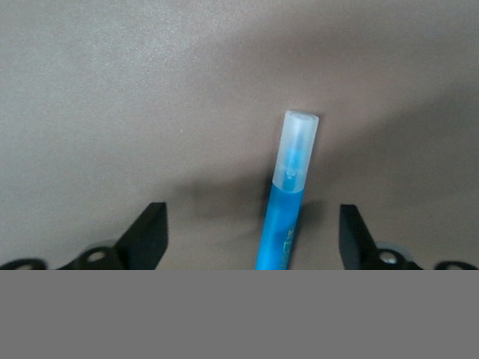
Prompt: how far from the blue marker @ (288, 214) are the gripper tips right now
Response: 1.7 centimeters.

